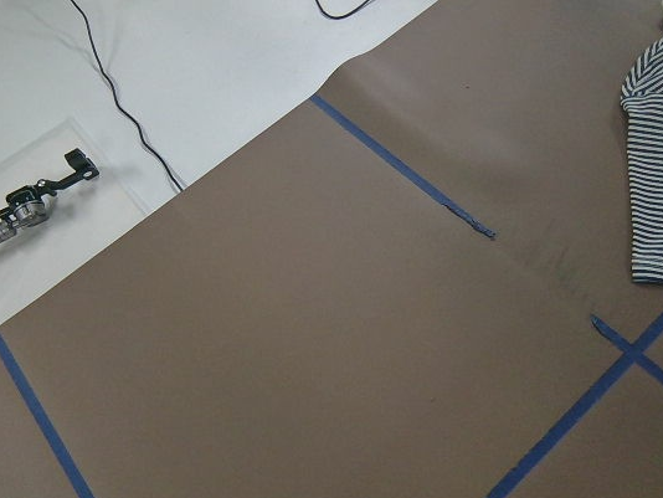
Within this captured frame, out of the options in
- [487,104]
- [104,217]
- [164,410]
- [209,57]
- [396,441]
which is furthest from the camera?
[209,57]

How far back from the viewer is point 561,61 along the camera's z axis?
622 mm

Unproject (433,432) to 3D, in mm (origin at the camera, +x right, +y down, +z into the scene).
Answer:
(80, 144, 456)

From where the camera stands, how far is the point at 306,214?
1.855ft

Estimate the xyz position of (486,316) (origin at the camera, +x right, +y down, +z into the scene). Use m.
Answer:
(0.131, 0.057, 0.497)

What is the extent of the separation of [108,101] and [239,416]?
542mm

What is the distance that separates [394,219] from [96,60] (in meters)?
0.574

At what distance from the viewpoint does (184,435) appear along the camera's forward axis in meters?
0.475

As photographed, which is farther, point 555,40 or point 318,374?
point 555,40

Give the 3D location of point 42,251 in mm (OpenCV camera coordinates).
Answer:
(-357, 3, 703)

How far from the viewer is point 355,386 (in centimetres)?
48.0

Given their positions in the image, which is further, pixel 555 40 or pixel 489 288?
pixel 555 40

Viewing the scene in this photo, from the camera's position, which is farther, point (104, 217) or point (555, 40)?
point (104, 217)

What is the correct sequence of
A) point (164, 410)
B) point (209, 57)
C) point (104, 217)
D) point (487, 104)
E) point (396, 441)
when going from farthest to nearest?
point (209, 57) > point (104, 217) > point (487, 104) > point (164, 410) > point (396, 441)

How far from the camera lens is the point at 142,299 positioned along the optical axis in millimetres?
540

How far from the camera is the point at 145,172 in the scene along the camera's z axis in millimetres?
746

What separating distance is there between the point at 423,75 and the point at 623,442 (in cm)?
40.5

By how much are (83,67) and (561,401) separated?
783 millimetres

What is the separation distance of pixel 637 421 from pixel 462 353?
137mm

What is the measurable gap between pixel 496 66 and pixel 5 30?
0.773 meters

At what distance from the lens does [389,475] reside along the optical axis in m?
0.445

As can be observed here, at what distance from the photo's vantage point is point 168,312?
530mm

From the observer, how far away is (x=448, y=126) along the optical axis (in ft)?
1.960
